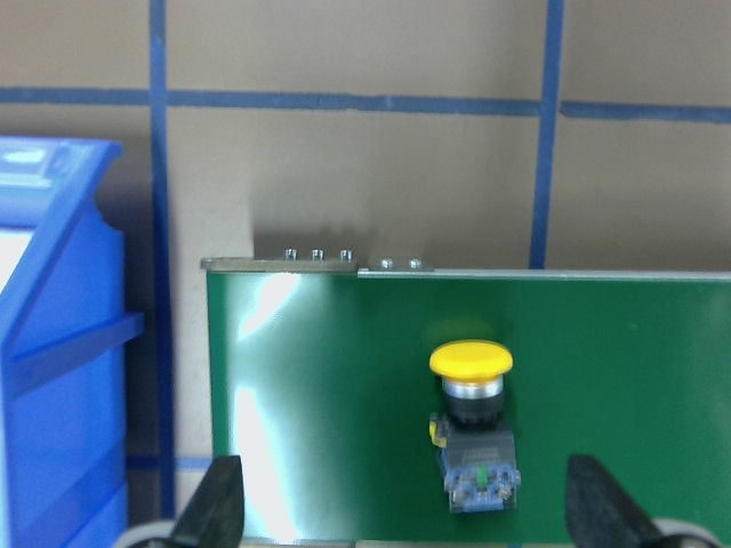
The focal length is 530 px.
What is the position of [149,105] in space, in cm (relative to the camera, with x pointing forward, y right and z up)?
(32.8, -13.6, 10.6)

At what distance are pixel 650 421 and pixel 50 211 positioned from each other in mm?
320

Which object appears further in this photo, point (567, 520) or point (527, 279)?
point (527, 279)

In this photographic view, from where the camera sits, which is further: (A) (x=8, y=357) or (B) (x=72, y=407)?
(B) (x=72, y=407)

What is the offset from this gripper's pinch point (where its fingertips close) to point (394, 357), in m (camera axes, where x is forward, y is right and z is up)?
(0.115, 0.001, 0.015)

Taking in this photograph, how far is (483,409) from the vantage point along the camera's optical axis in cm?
26.8

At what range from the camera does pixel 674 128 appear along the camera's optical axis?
1.071 feet

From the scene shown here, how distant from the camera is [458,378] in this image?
10.52 inches

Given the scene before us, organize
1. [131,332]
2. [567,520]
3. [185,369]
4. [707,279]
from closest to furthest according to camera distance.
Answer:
[567,520]
[707,279]
[131,332]
[185,369]

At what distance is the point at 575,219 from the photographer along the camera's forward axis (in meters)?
0.335

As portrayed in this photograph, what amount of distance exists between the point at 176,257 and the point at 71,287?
7.8 cm

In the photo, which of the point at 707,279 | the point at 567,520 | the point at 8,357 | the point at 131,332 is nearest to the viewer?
the point at 567,520

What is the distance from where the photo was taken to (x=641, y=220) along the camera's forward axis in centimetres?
33.4

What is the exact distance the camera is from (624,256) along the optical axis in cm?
33.7

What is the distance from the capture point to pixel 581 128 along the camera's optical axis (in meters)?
0.327

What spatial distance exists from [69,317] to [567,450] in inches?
10.51

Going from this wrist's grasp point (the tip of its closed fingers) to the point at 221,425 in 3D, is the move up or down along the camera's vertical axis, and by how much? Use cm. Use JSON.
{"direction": "down", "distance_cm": 2.2}

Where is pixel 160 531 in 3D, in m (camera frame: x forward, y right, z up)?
(0.357, -0.140, -0.172)

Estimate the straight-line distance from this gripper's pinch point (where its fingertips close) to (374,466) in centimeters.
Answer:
13.1

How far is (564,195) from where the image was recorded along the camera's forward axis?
0.333 m

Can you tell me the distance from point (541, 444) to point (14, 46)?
0.390 m

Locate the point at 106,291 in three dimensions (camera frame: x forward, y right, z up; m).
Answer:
(0.311, -0.154, -0.009)

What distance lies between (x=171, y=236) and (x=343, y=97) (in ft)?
0.458

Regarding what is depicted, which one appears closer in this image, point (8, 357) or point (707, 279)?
point (8, 357)

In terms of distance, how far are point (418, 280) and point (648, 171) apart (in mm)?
174

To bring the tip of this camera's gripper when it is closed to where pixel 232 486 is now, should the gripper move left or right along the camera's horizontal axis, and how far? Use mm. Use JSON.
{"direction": "left", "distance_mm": 47}

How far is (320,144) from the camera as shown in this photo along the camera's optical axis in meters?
0.330
